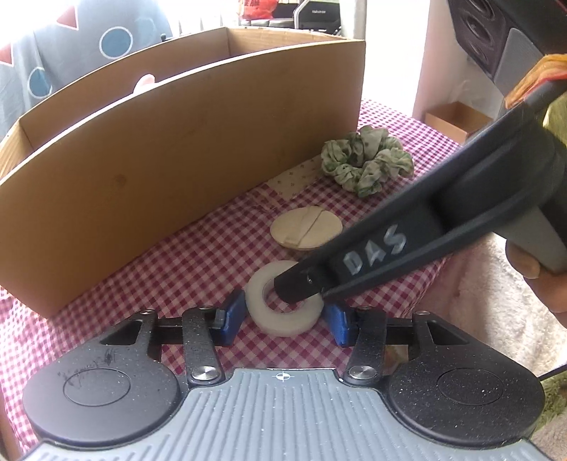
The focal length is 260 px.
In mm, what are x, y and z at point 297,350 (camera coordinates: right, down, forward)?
(7, 65, 138)

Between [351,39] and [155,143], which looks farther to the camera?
[351,39]

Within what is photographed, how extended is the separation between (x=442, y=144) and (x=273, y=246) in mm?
249

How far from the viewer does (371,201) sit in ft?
0.695

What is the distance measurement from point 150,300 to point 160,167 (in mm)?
88

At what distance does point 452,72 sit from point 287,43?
3.233 ft

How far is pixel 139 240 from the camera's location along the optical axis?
177mm

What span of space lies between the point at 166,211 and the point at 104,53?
159.7cm

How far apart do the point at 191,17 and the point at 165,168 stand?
1747 millimetres

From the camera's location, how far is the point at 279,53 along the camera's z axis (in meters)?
0.155

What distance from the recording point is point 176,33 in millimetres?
1203

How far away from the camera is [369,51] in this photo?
0.826 metres

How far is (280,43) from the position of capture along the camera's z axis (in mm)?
268

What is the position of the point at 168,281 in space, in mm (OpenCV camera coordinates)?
(-80, 33, 169)

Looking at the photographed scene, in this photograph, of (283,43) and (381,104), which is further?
(381,104)

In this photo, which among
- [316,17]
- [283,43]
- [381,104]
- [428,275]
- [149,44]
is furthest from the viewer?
[149,44]

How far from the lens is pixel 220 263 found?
0.176 meters

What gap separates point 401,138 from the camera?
0.912ft

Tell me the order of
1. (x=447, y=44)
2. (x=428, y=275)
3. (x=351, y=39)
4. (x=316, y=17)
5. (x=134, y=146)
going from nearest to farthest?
(x=134, y=146) → (x=428, y=275) → (x=351, y=39) → (x=447, y=44) → (x=316, y=17)

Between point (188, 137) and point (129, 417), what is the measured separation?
0.156 m

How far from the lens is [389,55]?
2.517 ft

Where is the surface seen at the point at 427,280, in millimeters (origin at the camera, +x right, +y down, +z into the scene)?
(98, 32, 162)
